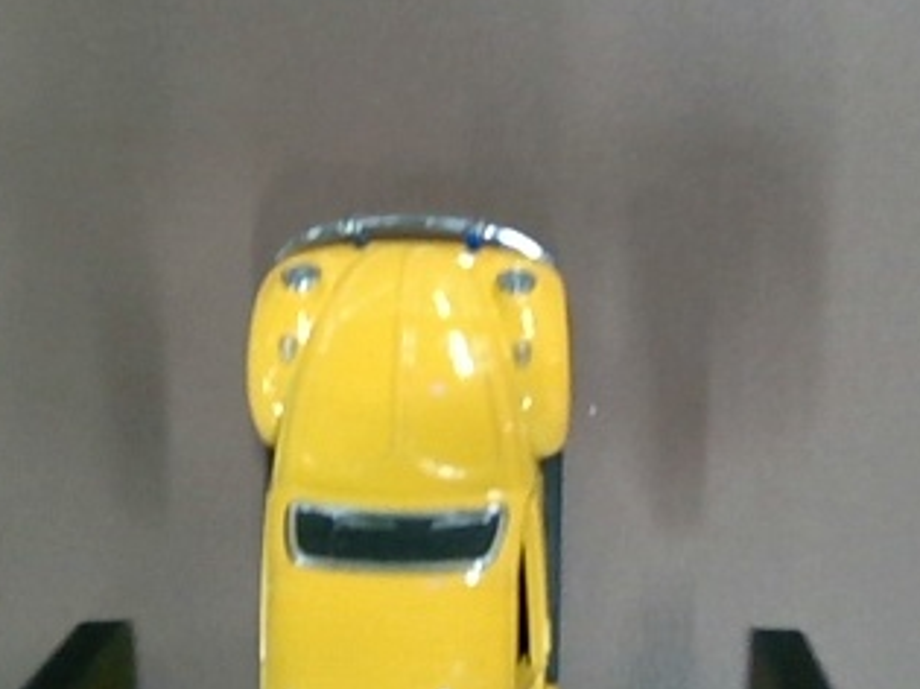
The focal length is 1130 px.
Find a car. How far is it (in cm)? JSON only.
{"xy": [413, 334], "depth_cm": 14.2}
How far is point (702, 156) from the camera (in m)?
0.169
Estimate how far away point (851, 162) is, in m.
0.169
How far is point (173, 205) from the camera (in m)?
0.170
